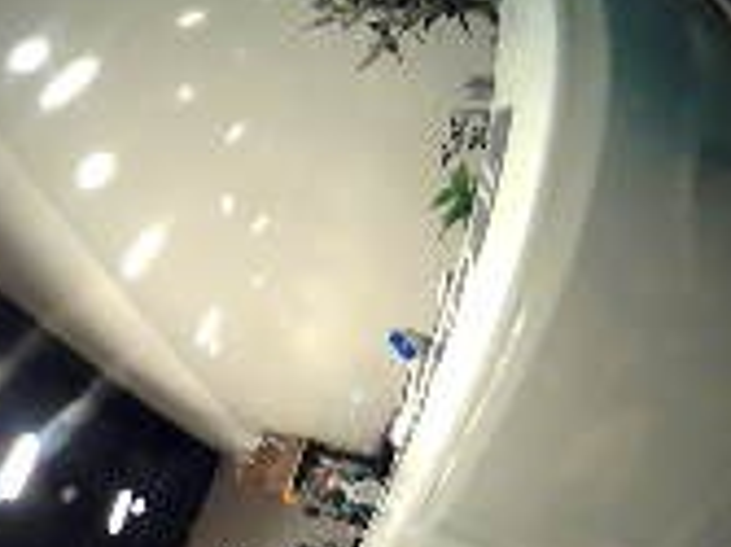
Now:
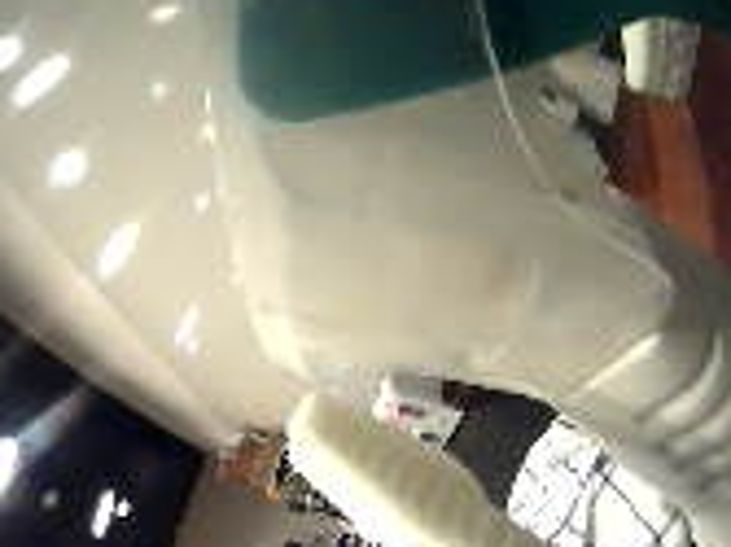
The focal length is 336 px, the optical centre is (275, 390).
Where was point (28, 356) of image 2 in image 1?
[40, 357]
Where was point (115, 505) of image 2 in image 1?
[132, 502]
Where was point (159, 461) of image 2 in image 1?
[177, 461]
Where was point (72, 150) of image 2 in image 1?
[100, 152]
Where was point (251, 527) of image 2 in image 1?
[265, 529]
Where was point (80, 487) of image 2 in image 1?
[99, 483]
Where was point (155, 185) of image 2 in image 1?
[185, 192]
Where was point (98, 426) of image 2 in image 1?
[116, 425]
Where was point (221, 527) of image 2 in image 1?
[233, 526]
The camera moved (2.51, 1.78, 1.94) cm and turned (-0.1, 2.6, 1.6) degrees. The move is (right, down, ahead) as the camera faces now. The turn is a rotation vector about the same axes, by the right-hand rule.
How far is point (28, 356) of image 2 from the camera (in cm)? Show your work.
In image 1: (40, 357)
Lens distortion: too large to triangulate
Depth by eye ≈ 304.1 cm
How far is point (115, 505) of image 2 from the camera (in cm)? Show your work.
In image 1: (132, 502)
Lens distortion: too large to triangulate
Depth by eye ≈ 451.9 cm
